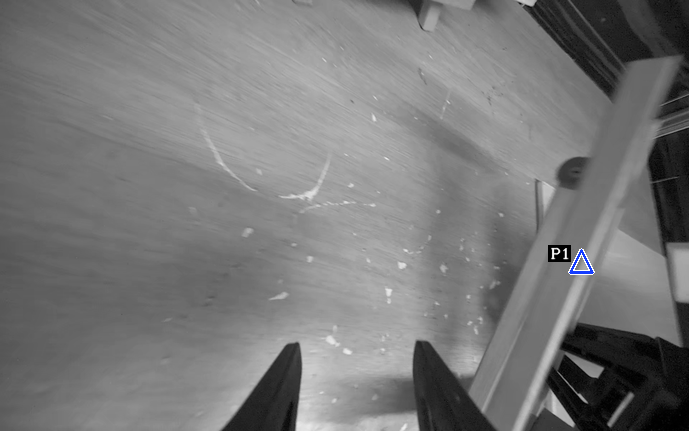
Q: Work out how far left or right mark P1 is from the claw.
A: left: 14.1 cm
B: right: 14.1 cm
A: B
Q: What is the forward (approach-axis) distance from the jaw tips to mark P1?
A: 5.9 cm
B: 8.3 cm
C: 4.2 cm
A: A
